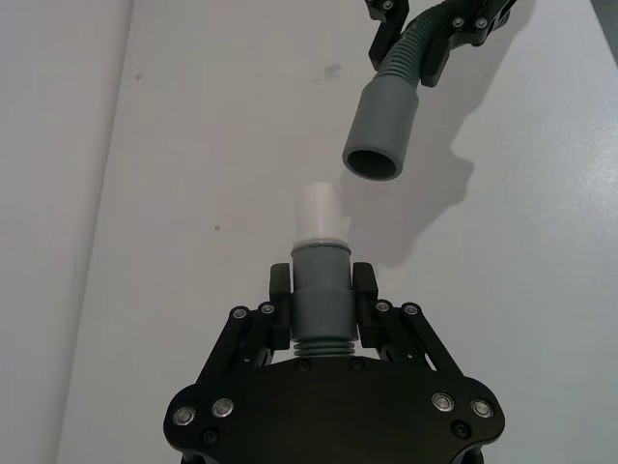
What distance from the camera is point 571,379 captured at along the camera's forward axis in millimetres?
206

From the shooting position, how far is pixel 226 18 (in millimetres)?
460

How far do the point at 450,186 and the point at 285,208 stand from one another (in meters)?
0.13

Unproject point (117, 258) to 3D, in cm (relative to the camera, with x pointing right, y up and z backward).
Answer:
(-17.1, -2.2, -33.9)

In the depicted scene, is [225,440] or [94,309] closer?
[225,440]

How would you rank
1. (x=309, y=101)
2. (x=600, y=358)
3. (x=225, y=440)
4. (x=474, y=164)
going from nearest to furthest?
(x=225, y=440), (x=600, y=358), (x=474, y=164), (x=309, y=101)

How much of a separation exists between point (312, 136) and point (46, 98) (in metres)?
0.31

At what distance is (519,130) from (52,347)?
40.7 cm

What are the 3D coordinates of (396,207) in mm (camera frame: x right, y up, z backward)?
(66, 20, -283)

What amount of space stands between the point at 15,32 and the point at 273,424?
0.50 metres

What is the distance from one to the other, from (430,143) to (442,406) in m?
0.23

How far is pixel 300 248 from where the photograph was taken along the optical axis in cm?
15.1

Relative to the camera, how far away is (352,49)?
37.0cm

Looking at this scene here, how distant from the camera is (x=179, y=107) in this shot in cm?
41.4

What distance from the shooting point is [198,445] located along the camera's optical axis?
0.294 ft

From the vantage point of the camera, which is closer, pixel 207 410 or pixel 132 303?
pixel 207 410

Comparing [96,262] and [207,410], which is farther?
[96,262]

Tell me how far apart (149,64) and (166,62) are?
0.03m

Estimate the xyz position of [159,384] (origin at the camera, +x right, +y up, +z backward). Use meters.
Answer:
(-0.107, -0.108, -0.272)

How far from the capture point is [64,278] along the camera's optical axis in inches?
13.62

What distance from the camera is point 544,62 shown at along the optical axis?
29.2 centimetres

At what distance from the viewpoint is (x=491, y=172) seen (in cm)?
27.1

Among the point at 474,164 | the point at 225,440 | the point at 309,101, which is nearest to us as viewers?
the point at 225,440
